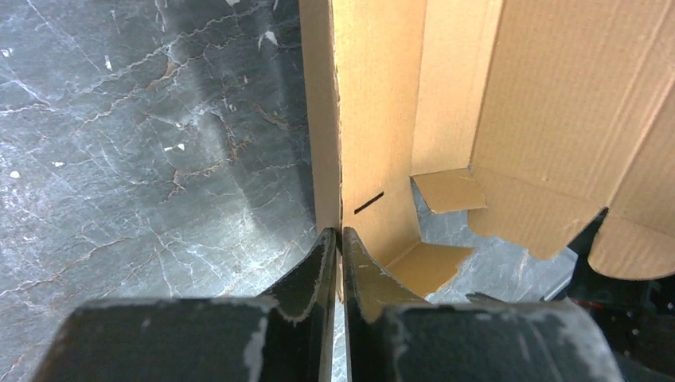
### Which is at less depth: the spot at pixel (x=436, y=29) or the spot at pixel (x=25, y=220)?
The spot at pixel (x=25, y=220)

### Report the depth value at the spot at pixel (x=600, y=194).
Approx. 20.9 centimeters

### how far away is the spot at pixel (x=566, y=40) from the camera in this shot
Approx. 19.9 centimeters

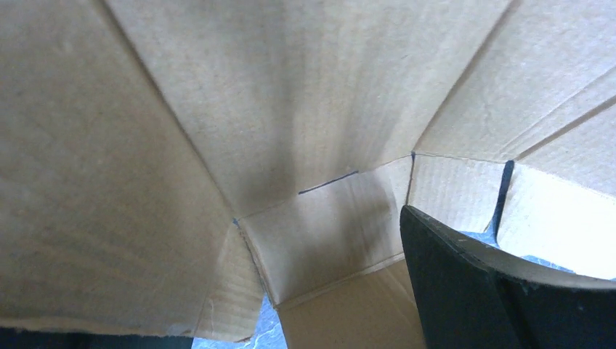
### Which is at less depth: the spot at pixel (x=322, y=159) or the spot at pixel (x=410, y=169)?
The spot at pixel (x=322, y=159)

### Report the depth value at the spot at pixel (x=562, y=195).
Approx. 15.0 centimeters

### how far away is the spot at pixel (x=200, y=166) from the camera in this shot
Approx. 9.6 centimeters

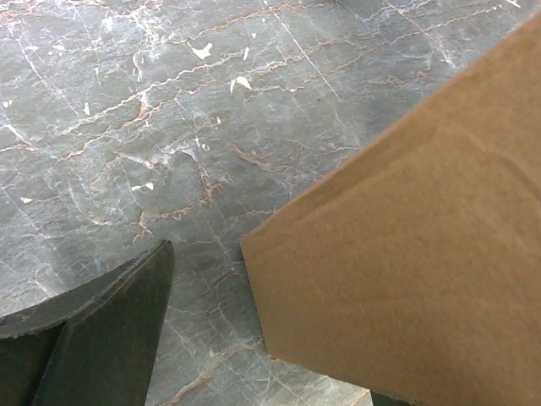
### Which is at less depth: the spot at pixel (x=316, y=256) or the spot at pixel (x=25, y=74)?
The spot at pixel (x=316, y=256)

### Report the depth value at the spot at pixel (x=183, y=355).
Approx. 14.4 centimeters

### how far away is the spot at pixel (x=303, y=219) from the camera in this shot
Approx. 10.3 centimeters

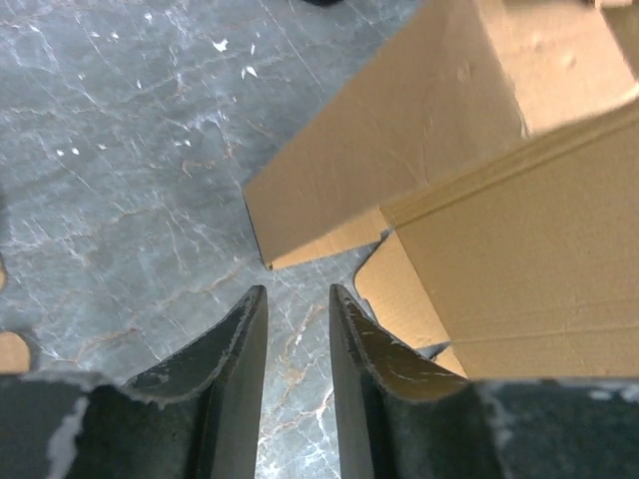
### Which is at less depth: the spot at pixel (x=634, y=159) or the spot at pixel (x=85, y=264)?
The spot at pixel (x=634, y=159)

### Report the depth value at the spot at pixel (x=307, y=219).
Approx. 20.5 centimeters

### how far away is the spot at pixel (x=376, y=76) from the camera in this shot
Approx. 14.8 centimeters

